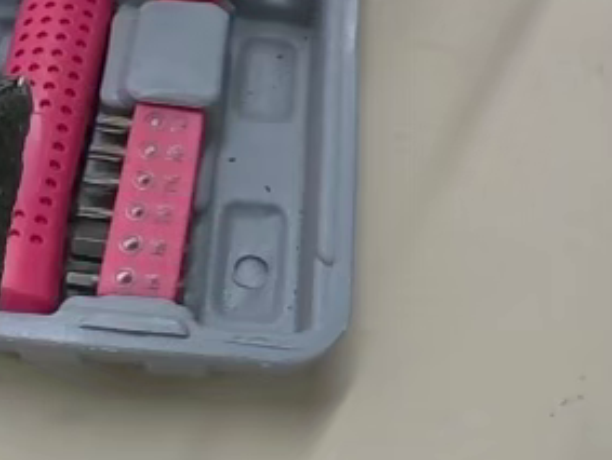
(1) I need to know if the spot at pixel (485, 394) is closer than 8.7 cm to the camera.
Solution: No
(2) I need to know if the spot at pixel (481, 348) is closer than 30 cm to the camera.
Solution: Yes
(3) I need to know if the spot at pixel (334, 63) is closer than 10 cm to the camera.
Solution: No
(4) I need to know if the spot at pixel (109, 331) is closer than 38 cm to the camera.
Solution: Yes
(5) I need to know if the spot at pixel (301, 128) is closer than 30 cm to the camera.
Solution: Yes
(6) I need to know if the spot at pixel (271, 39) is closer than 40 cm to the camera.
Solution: Yes
